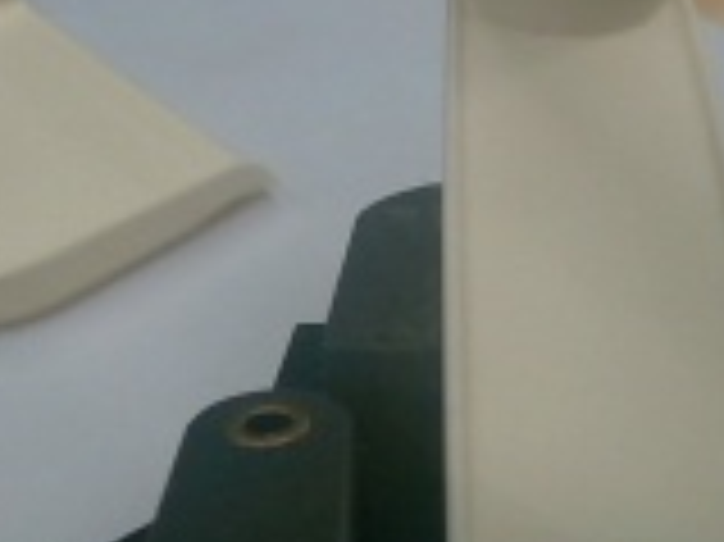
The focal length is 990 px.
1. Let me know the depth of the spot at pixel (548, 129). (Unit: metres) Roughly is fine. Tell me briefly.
Relative to the camera, the spot at pixel (548, 129) sits at a depth of 0.08 metres.
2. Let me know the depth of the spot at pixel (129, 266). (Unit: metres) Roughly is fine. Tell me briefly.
Relative to the camera, the spot at pixel (129, 266) sits at a depth of 0.29 metres.
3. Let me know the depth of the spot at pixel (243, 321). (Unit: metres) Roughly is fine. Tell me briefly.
Relative to the camera, the spot at pixel (243, 321) sits at a depth of 0.27 metres.
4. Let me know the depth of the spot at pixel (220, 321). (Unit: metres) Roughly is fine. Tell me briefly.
Relative to the camera, the spot at pixel (220, 321) sits at a depth of 0.27 metres.
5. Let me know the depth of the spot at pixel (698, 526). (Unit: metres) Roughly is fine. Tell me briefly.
Relative to the camera, the spot at pixel (698, 526) sits at a depth of 0.06 metres.
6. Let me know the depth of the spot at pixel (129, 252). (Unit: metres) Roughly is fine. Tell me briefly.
Relative to the camera, the spot at pixel (129, 252) sits at a depth of 0.28 metres.
